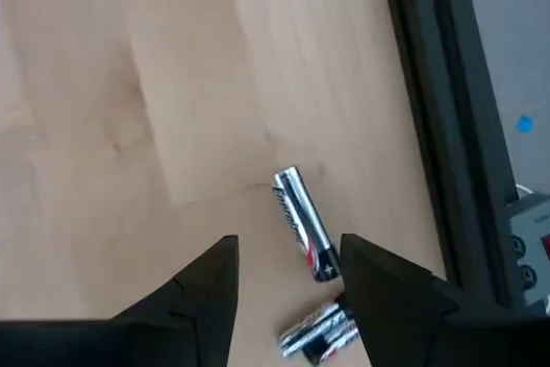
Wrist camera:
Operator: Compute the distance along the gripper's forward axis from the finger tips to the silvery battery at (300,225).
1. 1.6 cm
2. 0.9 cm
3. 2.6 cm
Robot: 3
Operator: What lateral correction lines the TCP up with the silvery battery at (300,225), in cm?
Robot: right by 0.7 cm
